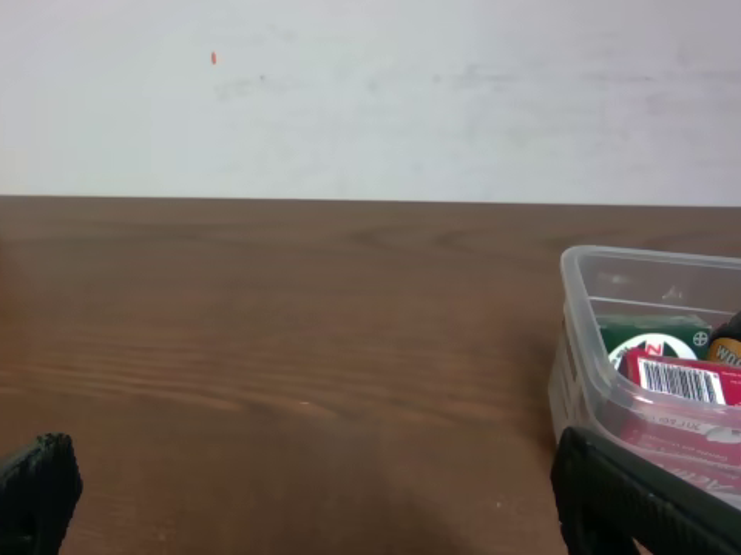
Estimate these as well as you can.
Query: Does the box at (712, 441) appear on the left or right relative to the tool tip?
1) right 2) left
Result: 1
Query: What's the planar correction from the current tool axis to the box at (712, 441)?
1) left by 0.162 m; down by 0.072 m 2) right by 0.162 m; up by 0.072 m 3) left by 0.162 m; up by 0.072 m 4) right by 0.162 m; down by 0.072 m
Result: 4
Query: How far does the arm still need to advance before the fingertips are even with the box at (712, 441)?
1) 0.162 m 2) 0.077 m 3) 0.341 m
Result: 2
